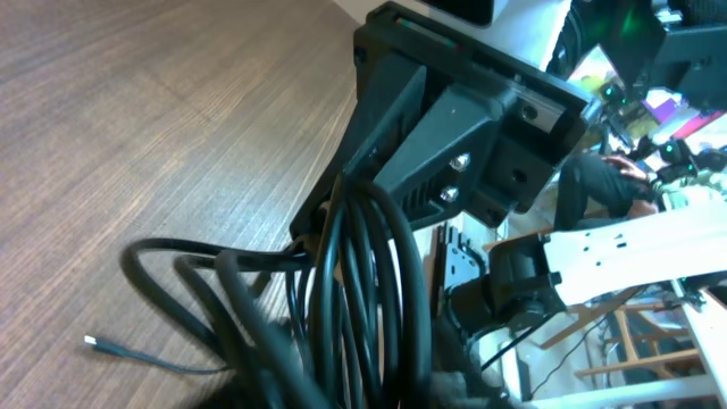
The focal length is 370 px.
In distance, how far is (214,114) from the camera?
1.411 ft

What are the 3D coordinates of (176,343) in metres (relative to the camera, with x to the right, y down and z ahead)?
(-0.152, 0.112, 0.296)

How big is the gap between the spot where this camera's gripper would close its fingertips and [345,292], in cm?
1.2

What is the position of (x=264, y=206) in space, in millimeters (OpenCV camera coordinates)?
(-111, 1, 411)

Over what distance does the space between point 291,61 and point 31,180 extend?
0.375 metres

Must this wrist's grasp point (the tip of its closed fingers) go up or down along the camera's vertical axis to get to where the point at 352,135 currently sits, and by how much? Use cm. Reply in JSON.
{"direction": "up", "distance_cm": 5.9}

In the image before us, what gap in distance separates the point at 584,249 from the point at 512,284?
0.078 metres

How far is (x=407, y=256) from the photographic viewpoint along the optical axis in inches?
3.73

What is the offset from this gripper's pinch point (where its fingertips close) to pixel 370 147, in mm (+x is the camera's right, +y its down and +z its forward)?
(3, -55, 38)

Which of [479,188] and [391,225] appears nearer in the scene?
[391,225]

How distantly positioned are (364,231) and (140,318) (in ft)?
0.881

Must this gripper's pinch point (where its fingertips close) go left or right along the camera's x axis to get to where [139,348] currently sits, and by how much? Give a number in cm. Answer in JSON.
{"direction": "left", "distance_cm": 17.1}

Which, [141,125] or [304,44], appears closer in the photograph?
[141,125]

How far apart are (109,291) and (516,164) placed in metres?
0.306

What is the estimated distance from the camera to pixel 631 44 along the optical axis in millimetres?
181

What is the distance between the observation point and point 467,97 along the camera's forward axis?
128 millimetres

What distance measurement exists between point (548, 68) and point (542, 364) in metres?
2.242

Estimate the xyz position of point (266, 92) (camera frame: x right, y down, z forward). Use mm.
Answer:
(-133, -154, 501)

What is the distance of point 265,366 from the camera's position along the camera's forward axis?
6.6 centimetres

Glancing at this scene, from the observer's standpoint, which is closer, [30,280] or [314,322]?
[314,322]

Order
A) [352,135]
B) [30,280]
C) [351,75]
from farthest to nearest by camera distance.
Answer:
[351,75] → [30,280] → [352,135]

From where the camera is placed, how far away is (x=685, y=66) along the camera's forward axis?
0.175 metres

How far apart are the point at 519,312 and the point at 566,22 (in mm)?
302

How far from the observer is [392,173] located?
0.409 feet

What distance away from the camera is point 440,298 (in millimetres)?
477

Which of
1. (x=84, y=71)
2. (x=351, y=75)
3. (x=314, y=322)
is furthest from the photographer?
(x=351, y=75)

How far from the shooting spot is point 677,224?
0.327 m
